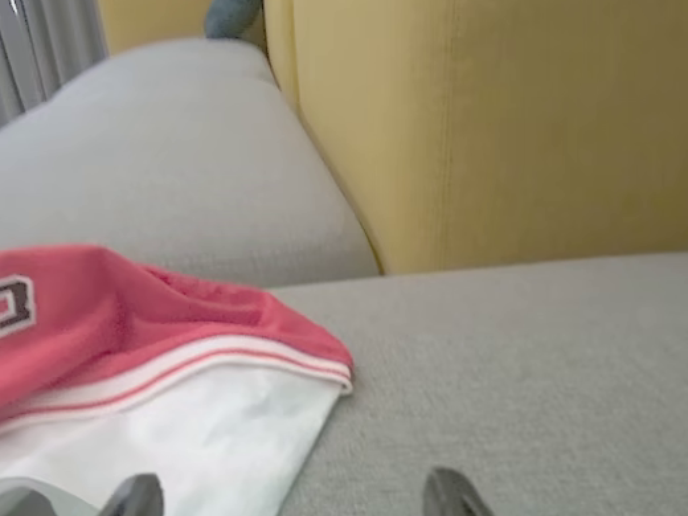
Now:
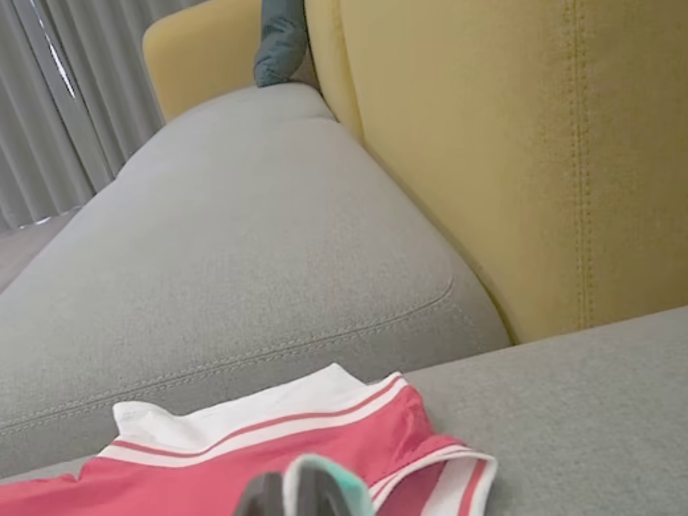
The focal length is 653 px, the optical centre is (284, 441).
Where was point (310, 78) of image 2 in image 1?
[258, 40]
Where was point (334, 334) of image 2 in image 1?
[233, 258]
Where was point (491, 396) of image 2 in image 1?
[336, 297]
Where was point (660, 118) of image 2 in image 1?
[509, 113]
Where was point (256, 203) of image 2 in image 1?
[183, 140]
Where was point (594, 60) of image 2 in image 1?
[464, 56]
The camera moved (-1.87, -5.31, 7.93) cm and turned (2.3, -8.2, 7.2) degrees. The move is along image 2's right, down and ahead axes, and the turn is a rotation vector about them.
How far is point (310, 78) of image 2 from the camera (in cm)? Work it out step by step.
In image 1: (258, 40)
Lens distortion: small
Corrected for the turn = (258, 40) rotated by (-2.3, 8.2, -7.2) degrees = (304, 76)
Shift in x = 304 - 310 = -6 px, too small to triangulate
Depth ≈ 208.9 cm
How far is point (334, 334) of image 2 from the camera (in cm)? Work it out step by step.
In image 1: (233, 258)
Lens distortion: small
Corrected for the turn = (233, 258) rotated by (-2.3, 8.2, -7.2) degrees = (306, 288)
Shift in y = 288 - 334 = -46 px
Pixels from centre = 288 - 441 = -153 px
Depth = (focal length * move down - pixels from centre * move ahead) / shift = (653 * (-5.31) - (-153) * 7.93) / (-46) = (-3467.43 - (-1213.29)) / (-46) = -2254.14 / (-46) = 49.0 cm
